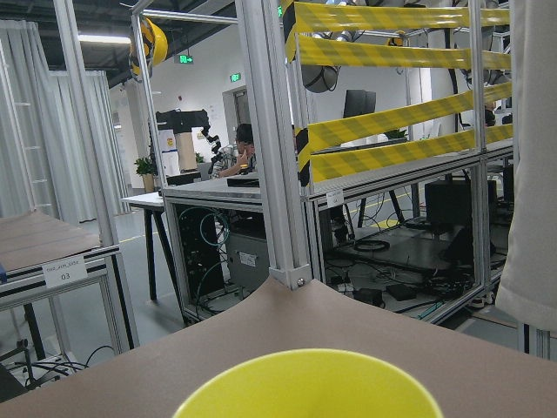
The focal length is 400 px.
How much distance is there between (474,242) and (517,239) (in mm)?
1419

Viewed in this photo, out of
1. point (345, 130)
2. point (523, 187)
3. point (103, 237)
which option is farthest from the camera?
point (345, 130)

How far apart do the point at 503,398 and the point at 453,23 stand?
1944 millimetres

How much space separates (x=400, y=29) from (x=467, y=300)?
1306 mm

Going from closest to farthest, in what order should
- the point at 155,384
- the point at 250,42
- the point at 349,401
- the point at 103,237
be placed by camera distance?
the point at 349,401 < the point at 155,384 < the point at 250,42 < the point at 103,237

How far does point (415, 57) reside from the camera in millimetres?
1644

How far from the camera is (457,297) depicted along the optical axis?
2.03m

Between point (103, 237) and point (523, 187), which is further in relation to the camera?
point (103, 237)

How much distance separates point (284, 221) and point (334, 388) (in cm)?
22.2

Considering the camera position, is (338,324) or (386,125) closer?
(338,324)

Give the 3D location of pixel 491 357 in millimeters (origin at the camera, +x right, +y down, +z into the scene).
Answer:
(149, 103, 282)

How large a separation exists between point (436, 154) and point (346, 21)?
2.375 feet

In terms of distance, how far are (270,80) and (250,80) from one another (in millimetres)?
21

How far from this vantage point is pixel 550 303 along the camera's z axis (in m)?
0.77

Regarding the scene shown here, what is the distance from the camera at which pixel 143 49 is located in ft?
6.79

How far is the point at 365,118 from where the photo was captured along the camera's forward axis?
1.47m

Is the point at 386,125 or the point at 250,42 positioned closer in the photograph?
the point at 250,42

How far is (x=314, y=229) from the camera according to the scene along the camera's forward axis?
1306 mm

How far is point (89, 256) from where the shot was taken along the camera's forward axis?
882 mm

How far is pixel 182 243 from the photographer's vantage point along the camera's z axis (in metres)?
2.30

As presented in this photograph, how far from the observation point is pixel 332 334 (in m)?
0.34

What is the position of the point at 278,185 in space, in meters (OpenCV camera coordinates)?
(0.000, -0.026, 0.410)

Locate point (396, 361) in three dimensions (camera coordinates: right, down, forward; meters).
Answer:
(0.086, 0.110, 0.294)
